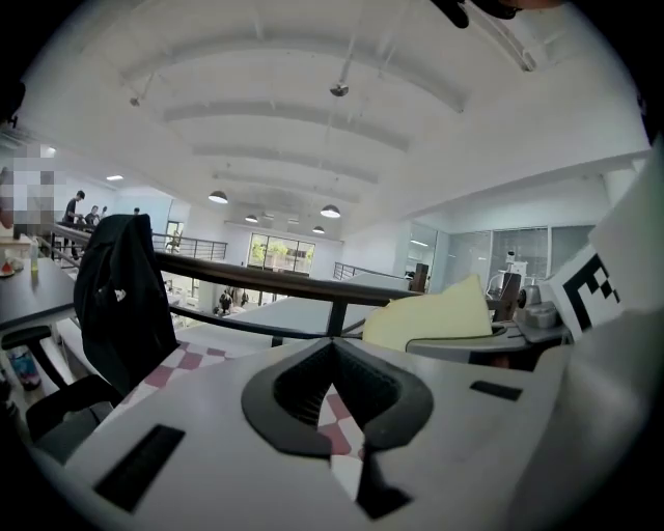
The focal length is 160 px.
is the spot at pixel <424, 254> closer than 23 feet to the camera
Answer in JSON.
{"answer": true}
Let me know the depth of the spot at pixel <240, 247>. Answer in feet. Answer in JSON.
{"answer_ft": 18.1}
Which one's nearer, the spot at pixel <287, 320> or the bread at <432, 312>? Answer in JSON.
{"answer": "bread at <432, 312>"}
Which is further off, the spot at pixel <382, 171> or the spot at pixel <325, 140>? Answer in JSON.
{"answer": "spot at pixel <382, 171>"}
